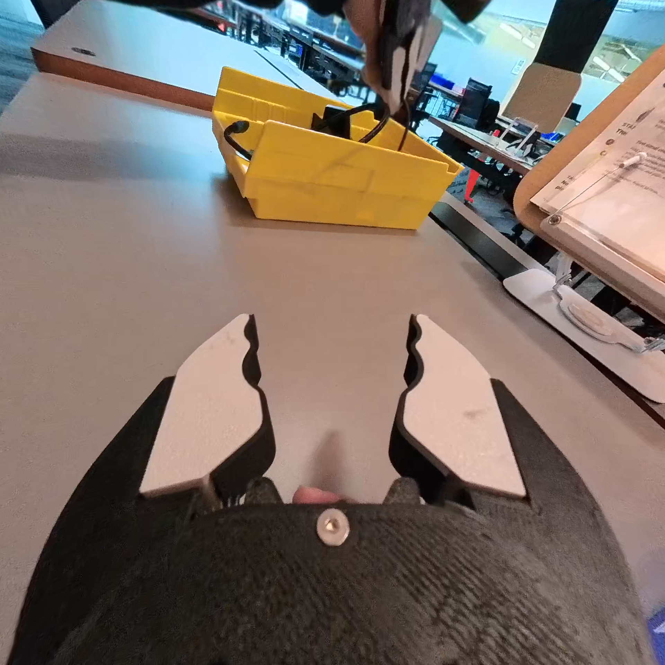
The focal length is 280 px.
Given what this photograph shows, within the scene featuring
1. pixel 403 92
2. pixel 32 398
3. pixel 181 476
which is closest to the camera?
pixel 181 476

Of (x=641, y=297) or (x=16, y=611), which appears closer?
(x=16, y=611)

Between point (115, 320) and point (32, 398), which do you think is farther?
point (115, 320)

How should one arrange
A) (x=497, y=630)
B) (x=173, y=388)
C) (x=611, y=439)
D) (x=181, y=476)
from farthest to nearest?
(x=611, y=439), (x=173, y=388), (x=181, y=476), (x=497, y=630)

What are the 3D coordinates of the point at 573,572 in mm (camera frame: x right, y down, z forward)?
(41, 41, 48)

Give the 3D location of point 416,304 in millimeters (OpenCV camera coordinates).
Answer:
(94, -32, 313)

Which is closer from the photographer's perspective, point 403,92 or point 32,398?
point 32,398

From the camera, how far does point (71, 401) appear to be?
151 mm

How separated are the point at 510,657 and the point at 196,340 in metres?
0.205

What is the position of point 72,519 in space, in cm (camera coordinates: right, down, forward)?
(-5.1, 3.6, 5.4)

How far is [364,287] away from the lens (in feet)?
0.999

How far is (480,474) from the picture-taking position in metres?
0.062

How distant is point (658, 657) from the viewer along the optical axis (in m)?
0.148

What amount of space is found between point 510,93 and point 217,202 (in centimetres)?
697.5

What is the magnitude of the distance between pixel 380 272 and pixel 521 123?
188.6 centimetres

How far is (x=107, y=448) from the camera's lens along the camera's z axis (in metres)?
0.067

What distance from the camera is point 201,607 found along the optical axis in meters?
0.041

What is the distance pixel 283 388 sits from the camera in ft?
0.636

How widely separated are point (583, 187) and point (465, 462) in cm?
39.6

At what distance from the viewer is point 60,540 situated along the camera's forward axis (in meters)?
0.051

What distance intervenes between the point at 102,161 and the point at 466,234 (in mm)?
545

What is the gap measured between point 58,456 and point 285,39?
6.025 metres

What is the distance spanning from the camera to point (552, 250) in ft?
5.155
